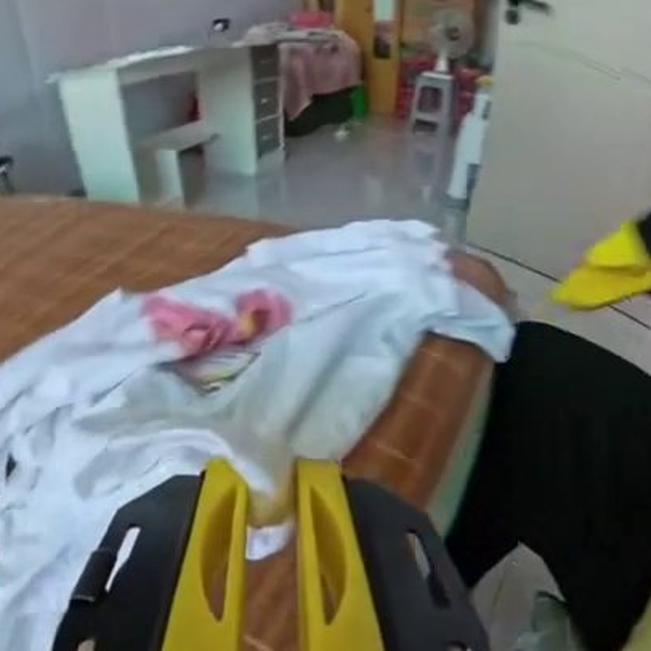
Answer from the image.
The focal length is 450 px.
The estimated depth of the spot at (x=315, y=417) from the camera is 39.4 centimeters.
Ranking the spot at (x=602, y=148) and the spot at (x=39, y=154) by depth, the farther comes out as the spot at (x=39, y=154).
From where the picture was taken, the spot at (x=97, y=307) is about 51.2 centimeters away.
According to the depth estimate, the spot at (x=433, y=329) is 52.4 centimeters from the camera.
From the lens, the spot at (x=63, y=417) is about 39.9 centimeters away.
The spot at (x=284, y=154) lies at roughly 330.9 centimeters from the camera.
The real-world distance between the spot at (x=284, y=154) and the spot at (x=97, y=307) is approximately 305.0 centimeters.
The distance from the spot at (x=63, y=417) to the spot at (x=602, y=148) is 208.7 centimeters.
